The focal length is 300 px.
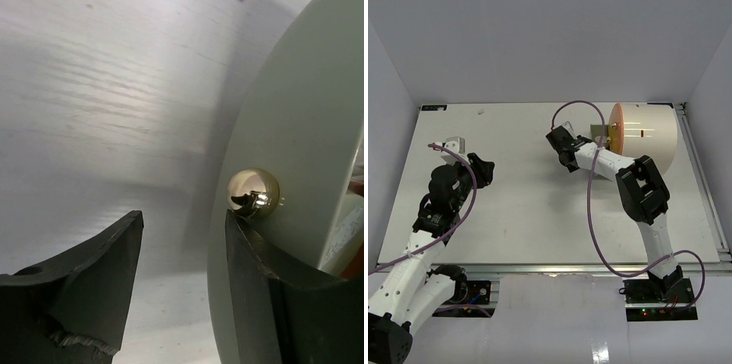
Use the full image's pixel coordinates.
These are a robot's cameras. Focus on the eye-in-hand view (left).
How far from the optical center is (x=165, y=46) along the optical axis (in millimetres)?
155

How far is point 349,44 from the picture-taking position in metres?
0.098

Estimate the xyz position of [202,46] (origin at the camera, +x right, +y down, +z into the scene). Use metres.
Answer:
(0.011, -0.075, 0.164)

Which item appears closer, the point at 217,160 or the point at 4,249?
the point at 4,249

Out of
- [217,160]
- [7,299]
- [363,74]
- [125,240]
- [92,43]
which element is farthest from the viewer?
[217,160]

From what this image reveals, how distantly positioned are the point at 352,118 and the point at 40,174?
5.29 inches

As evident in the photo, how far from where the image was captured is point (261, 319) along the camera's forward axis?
69 millimetres

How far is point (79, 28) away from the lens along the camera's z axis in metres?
0.136

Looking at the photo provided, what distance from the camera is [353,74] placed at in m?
0.096

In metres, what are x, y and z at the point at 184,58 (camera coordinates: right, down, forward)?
(0.002, -0.067, 0.161)

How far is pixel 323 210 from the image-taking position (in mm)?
101

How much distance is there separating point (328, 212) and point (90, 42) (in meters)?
0.126

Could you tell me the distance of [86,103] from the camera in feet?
0.477

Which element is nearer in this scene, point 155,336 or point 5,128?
point 5,128

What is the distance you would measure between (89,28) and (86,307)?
0.120m

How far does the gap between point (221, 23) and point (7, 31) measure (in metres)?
0.106

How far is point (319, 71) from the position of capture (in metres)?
0.106

